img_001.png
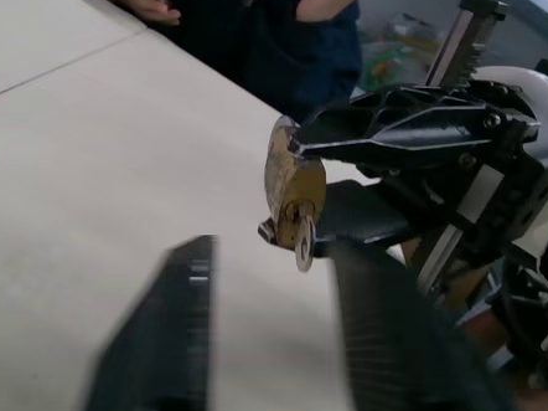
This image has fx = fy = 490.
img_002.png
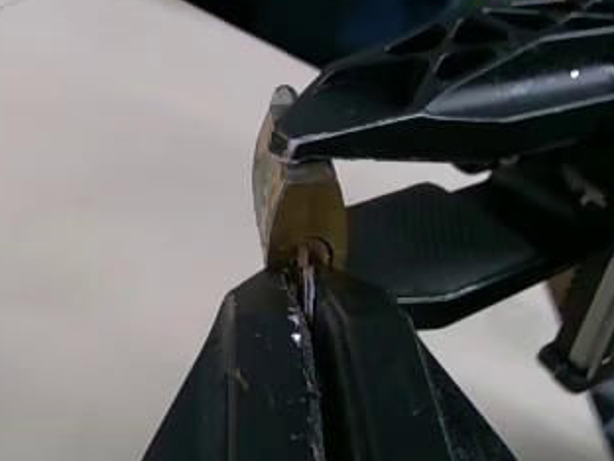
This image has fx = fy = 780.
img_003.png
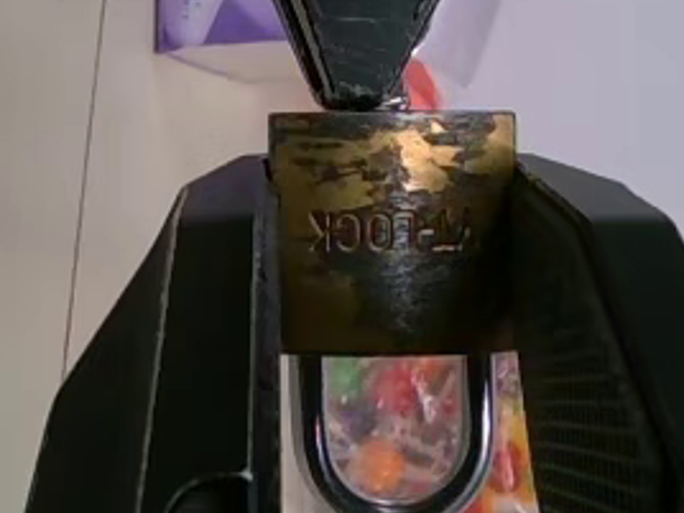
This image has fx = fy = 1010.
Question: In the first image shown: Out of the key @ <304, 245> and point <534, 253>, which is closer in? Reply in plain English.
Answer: The key @ <304, 245>, I think.

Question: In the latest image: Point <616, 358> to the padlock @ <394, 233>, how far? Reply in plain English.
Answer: Best guess: 1.2in.

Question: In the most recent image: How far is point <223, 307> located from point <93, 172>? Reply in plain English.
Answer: 10.4in

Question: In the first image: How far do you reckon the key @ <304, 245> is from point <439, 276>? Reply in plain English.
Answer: About 3.1in.

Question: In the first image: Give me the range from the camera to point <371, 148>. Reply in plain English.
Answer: Around 4.5in.

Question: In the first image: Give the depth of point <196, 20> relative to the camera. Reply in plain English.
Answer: The camera is 25.8in from point <196, 20>.

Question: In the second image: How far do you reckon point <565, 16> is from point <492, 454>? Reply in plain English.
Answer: About 3.2in.

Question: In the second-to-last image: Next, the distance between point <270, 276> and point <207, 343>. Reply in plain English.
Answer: My estimate is 0.6in.

